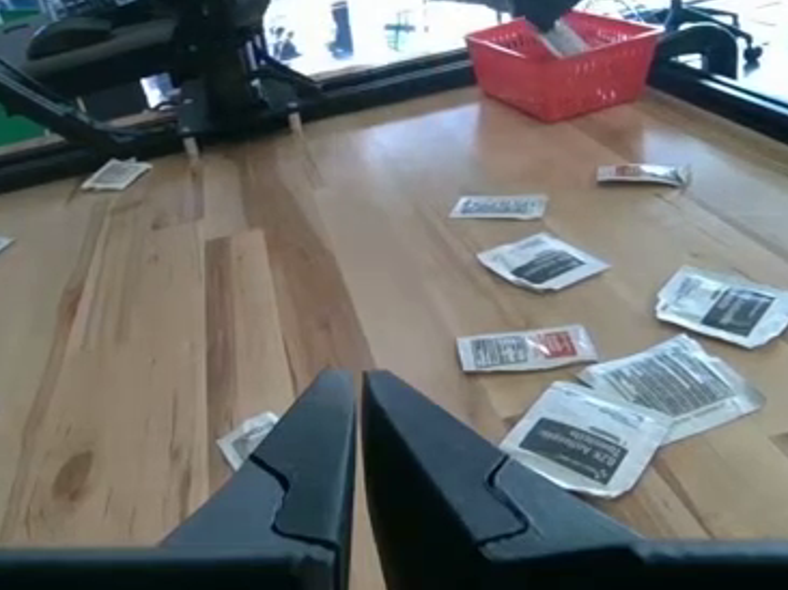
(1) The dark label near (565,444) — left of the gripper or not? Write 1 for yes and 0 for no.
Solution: 0
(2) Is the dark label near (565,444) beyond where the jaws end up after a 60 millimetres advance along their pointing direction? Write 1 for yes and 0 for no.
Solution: 1
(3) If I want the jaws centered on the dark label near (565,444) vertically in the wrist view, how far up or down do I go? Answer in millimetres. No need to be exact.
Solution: down: 107 millimetres
